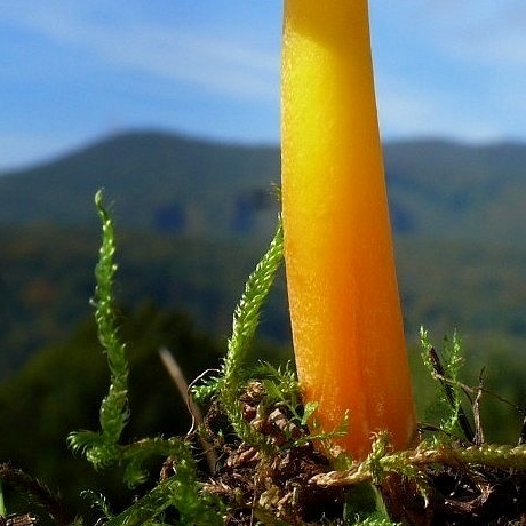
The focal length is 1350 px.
Q: how long is the thing, the green foliage at (114, 355)
(Unit: centimetres) Just the number.
A: 2.4
Q: Tell me how far into the scene the green foliage at (114, 355) sits, measured from the camera. (Unit: centimetres) Just the number.
A: 12.0
